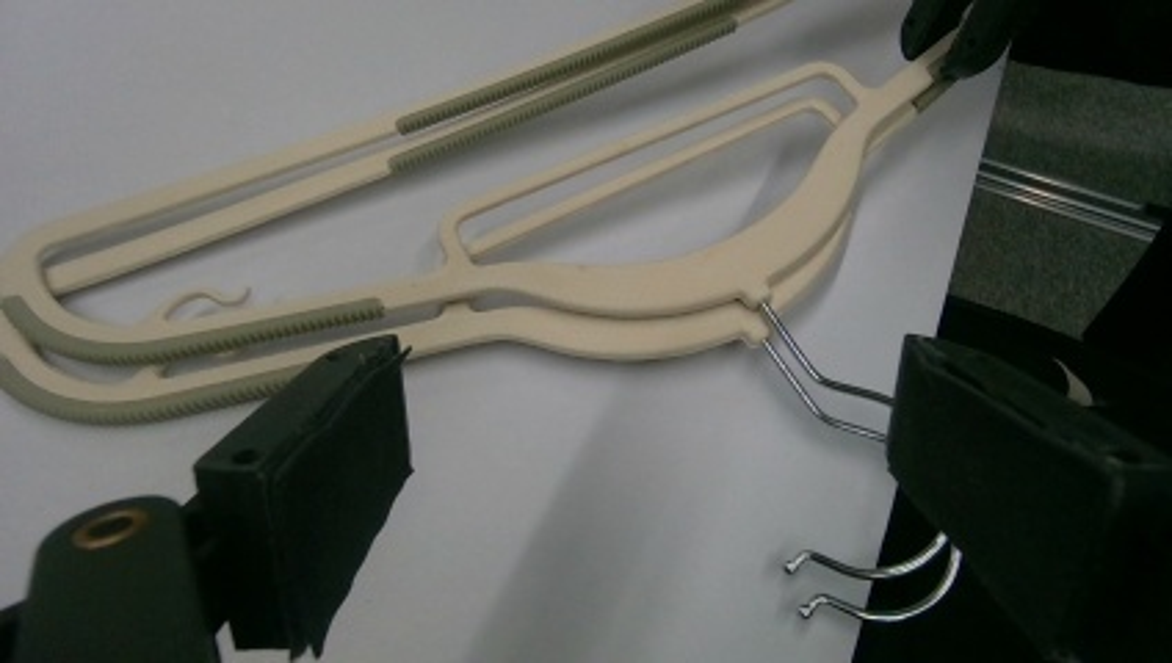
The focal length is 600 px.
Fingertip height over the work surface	5.8cm
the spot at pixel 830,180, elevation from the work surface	1.7cm
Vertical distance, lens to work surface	15.8cm
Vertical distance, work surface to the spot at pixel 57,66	0.0cm
